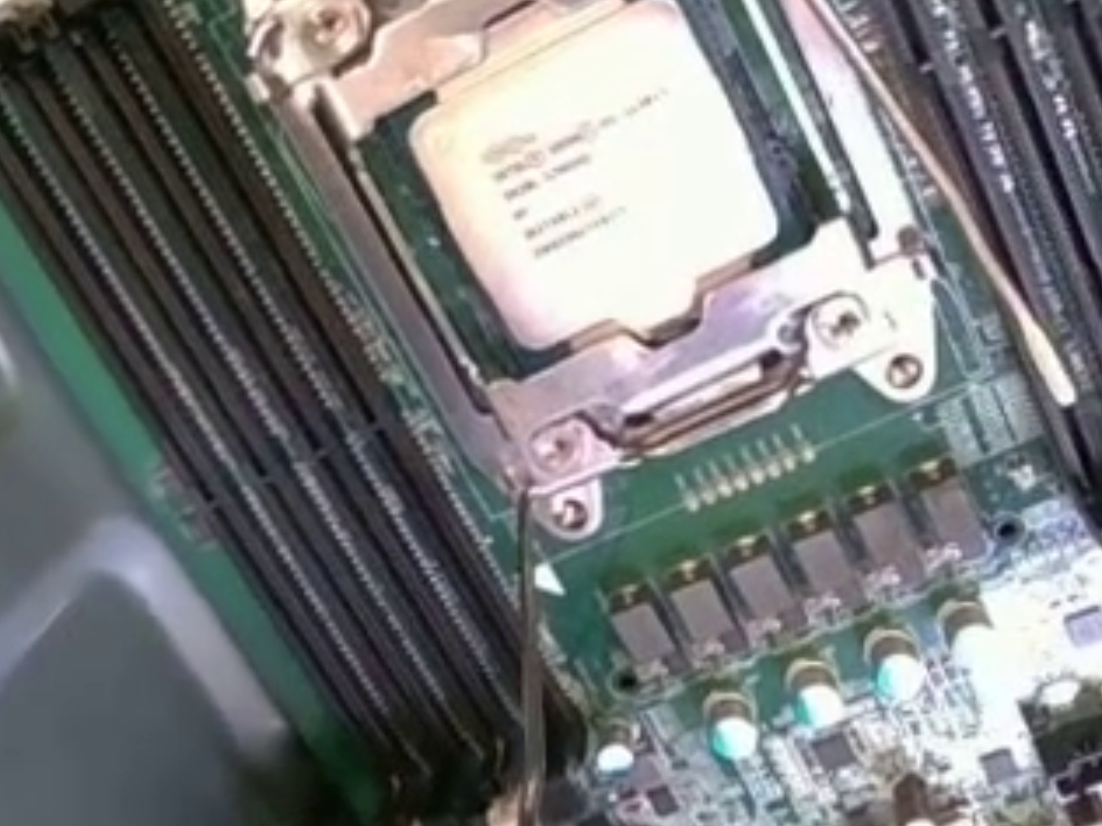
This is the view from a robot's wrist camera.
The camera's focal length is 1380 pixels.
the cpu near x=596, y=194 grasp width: 4.3 centimeters
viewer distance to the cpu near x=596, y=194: 19.4 centimeters
